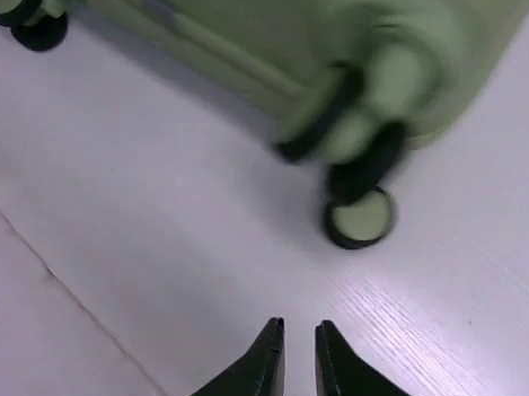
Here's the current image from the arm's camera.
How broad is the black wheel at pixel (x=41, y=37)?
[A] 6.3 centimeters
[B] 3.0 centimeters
B
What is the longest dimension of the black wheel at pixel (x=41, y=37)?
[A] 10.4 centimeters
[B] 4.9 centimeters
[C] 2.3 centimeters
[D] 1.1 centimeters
B
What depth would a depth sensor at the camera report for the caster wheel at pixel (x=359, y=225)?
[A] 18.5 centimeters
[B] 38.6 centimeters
B
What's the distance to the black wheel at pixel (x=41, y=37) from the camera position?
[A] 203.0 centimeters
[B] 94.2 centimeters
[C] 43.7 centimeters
C
